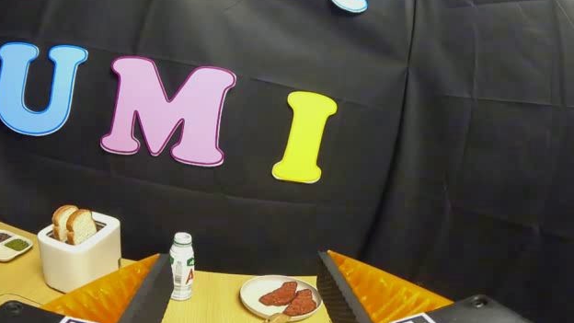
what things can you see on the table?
a toaster with bread, a white bottle, a plate of brownish-red food and a divided dish
In this picture, how far from the camera is the white toaster at (77, 257), in millimeters? Just the number.
445
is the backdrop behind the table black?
yes, it's a black cloth.
Any idea how far the point at (3, 97) is from the small bottle at (181, 265), in millimeters? Just the number.
737
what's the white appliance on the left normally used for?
toasting bread
